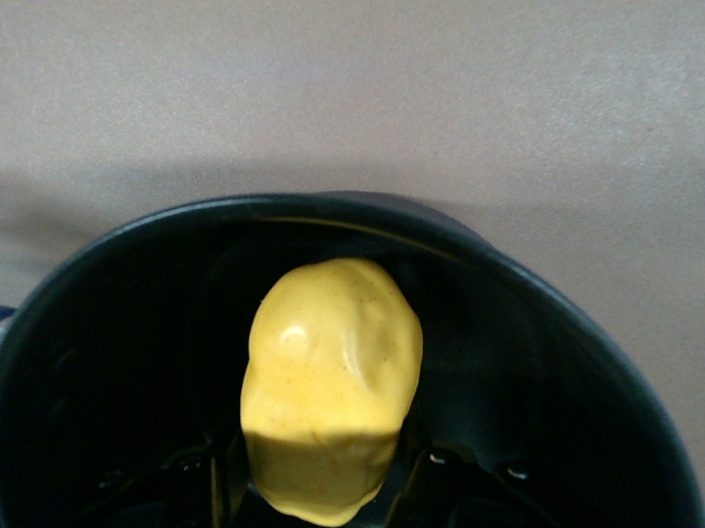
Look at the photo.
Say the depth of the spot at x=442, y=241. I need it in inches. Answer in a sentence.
I'd say 4.4 inches.

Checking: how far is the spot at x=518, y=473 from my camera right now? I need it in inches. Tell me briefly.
Maybe 4.1 inches.

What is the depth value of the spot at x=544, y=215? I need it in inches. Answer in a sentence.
It's 6.0 inches away.

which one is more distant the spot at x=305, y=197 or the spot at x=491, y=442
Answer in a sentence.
That would be the spot at x=491, y=442.

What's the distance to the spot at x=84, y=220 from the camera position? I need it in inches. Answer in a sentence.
It's roughly 7.0 inches from the lens.

